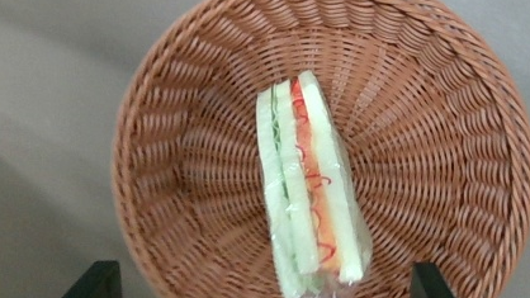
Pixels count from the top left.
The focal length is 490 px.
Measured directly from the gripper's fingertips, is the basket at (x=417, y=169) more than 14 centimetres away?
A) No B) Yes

B)

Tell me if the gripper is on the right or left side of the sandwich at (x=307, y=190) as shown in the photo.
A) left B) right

A)

